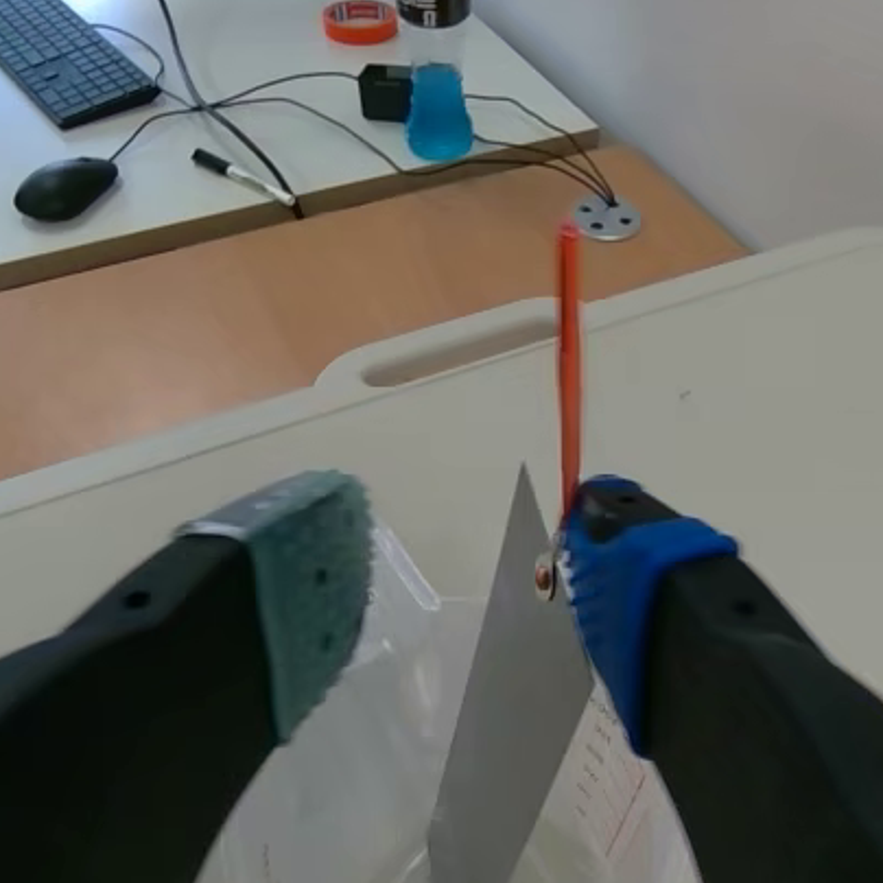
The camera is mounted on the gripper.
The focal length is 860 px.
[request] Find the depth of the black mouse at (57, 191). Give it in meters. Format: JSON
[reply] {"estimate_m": 0.771}
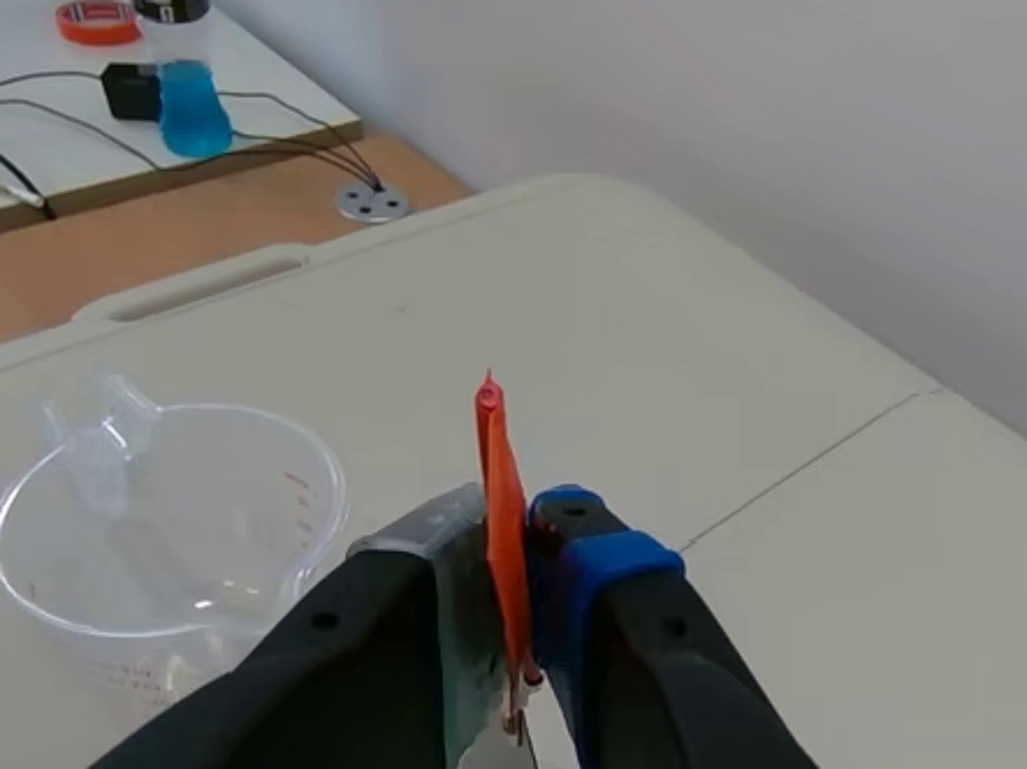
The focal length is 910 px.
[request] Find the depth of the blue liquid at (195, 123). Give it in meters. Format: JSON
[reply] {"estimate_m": 0.920}
